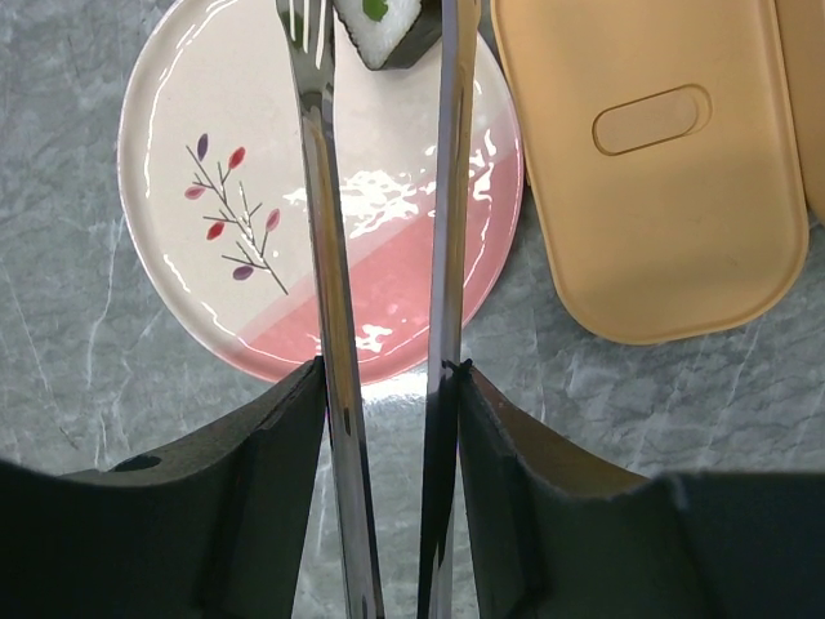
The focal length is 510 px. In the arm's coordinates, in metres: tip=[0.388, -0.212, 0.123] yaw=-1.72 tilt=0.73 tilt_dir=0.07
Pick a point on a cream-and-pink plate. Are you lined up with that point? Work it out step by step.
Cream-and-pink plate: pixel (210, 168)
Going straight down, the gripper lands at: (441, 311)
Offset right in the picture ≈ -0.122 m
Offset up in the picture ≈ 0.071 m
Picture right, in the arm's axes = (cos(yaw), sin(yaw)) = (cos(-1.72), sin(-1.72)) = (-0.149, -0.989)
Picture up, in the arm's axes = (-sin(yaw), cos(yaw)) = (0.989, -0.149)
Move = offset right · picture right + offset up · picture up = -0.122 · (-0.149, -0.989) + 0.071 · (0.989, -0.149) = (0.088, 0.110) m
Target = tip + move = (0.388, -0.212) + (0.088, 0.110) = (0.476, -0.102) m
Length of the move = √(0.088² + 0.110²) = 0.141 m
Lined up (within 0.02 m)? 0.141 ≥ 0.02, so no
